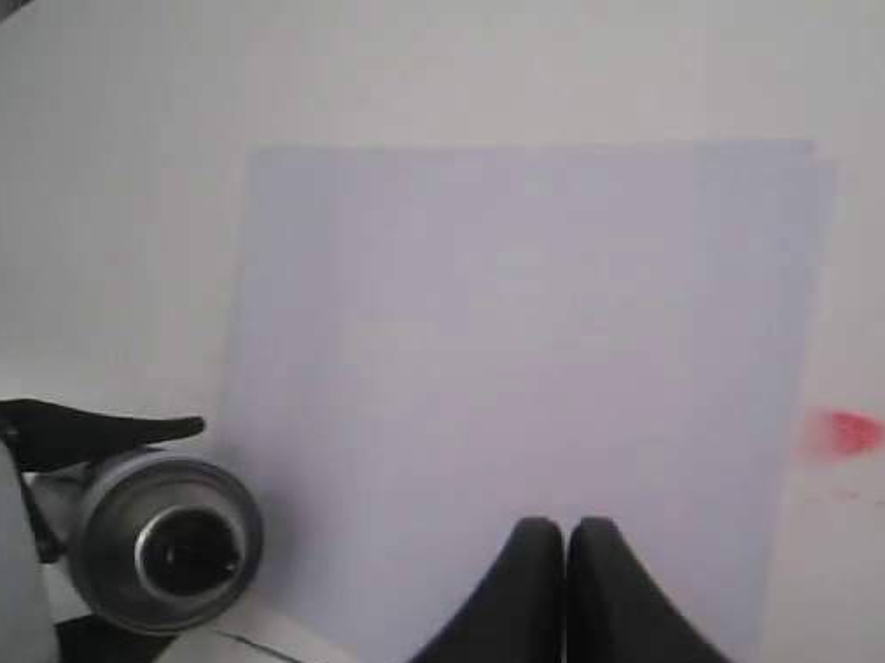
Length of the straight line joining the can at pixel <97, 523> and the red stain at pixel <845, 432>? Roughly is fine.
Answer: 24 centimetres.
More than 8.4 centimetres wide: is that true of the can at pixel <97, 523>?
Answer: No.
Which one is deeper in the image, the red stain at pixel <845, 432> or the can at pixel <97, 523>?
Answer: The can.
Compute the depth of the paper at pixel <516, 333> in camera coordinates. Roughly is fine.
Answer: 31 centimetres.
